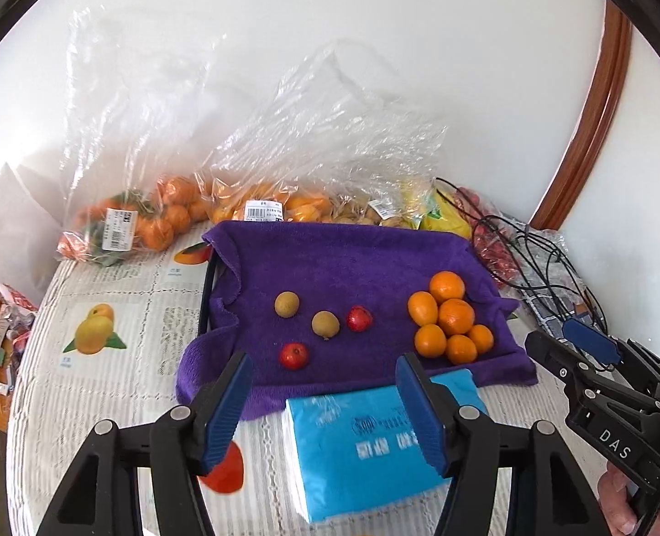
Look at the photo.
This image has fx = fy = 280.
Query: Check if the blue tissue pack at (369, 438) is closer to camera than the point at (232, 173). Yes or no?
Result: Yes.
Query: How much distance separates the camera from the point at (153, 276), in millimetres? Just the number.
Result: 282
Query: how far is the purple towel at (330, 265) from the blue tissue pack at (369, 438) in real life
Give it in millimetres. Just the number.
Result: 219
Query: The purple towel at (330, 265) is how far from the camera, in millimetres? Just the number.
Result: 341
